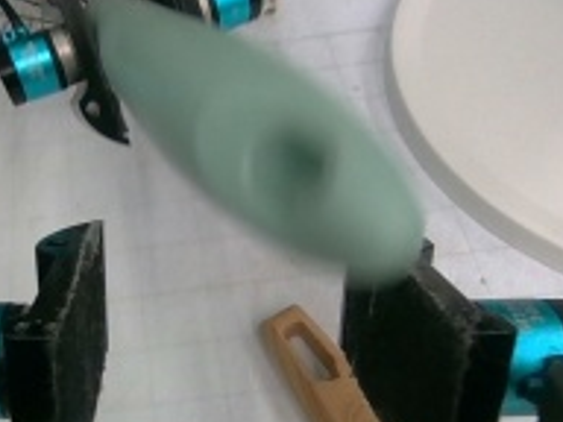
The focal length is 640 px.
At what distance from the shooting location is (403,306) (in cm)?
9.0

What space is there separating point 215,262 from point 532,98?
0.14m

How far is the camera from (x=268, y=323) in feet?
0.68

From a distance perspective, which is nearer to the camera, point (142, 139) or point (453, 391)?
point (453, 391)

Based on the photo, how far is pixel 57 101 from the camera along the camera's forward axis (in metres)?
0.27

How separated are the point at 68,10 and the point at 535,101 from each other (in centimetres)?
19.0

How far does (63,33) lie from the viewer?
14.4cm

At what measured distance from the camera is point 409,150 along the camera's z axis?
0.26 metres

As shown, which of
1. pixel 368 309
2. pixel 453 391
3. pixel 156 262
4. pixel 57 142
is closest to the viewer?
pixel 453 391

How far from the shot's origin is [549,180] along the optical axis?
24.7 centimetres

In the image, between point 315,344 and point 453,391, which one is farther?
point 315,344

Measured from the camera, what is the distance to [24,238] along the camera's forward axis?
0.759ft

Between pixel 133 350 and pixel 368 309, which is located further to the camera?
pixel 133 350

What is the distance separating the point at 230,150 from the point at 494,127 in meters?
0.19

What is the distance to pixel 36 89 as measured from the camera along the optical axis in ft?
0.48

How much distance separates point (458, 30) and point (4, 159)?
19.8cm

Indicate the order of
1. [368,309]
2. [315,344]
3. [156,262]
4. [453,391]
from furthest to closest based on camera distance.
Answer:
[156,262], [315,344], [368,309], [453,391]

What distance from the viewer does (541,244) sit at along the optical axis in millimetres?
234

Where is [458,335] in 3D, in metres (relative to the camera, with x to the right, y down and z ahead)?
(0.019, 0.014, 0.076)

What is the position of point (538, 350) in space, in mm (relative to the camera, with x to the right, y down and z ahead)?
(30, 17, 81)

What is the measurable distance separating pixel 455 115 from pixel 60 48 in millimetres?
166

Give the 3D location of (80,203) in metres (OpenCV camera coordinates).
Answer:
(-0.079, -0.003, 0.242)

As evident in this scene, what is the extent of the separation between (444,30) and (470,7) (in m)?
0.02
